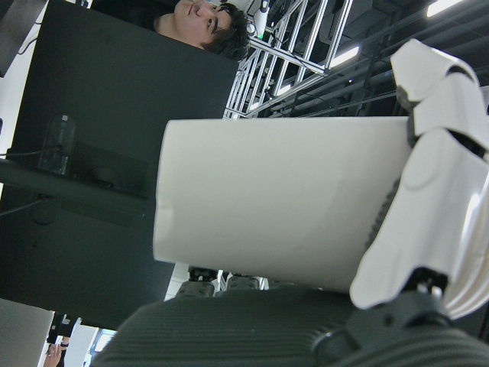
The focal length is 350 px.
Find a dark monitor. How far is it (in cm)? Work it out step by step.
Location: (108, 79)
Edge pixels: (55, 310), (145, 29)
Size in the image = √((145 - 55)² + (310 - 29)²) = 295 px
Actual size ≈ 52.1 cm
Depth = focal length · actual size / size in the image = 350 · 52.1 / 295 = 61.8 cm
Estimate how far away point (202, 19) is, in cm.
111.8
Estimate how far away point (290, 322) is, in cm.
8.7
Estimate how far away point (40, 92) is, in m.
0.568
